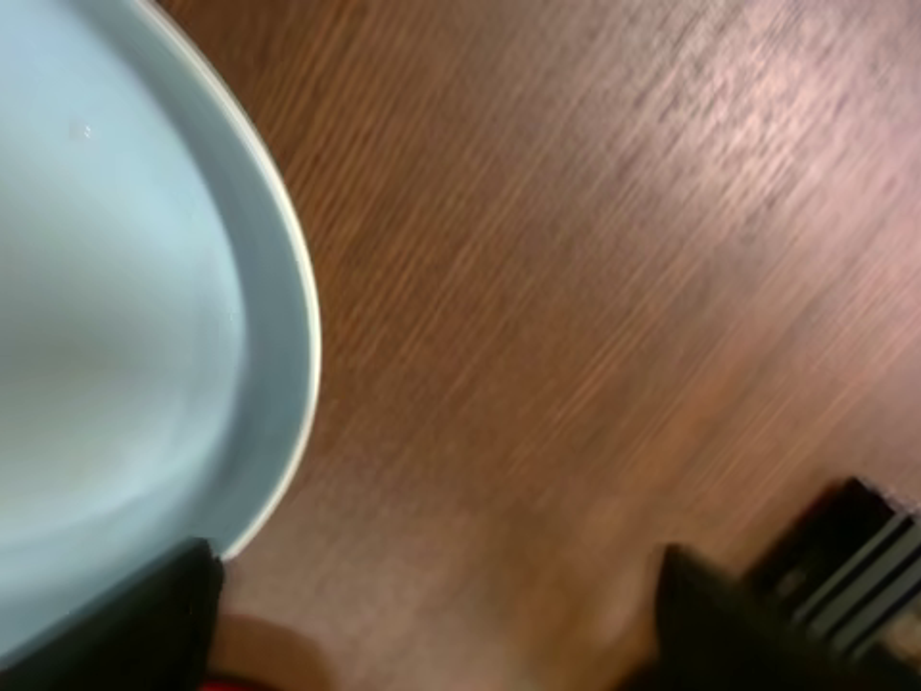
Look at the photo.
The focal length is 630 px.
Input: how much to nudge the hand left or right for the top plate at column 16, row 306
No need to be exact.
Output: left 100 millimeters
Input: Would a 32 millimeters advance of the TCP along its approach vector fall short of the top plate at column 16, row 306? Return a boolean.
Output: true
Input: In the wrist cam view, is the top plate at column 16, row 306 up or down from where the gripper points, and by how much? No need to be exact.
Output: up 18 millimeters
